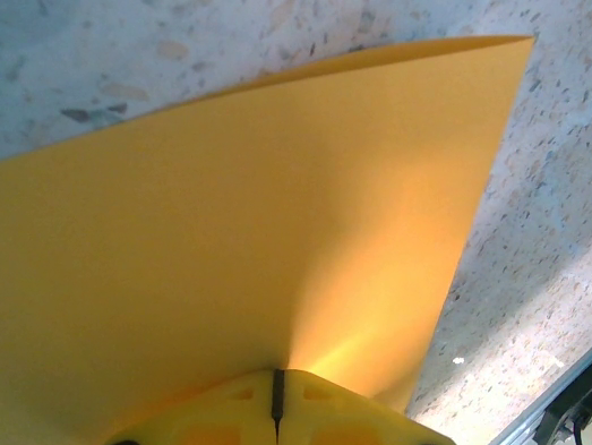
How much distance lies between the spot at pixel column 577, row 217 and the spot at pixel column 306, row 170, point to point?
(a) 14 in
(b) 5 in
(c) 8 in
b
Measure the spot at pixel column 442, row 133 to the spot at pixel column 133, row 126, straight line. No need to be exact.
2 in.
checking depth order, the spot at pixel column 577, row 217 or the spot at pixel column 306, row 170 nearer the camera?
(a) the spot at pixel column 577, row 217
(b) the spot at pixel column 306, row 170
b
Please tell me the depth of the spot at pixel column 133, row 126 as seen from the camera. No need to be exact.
2 in.
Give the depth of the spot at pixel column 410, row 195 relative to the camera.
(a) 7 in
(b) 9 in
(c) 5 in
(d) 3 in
d
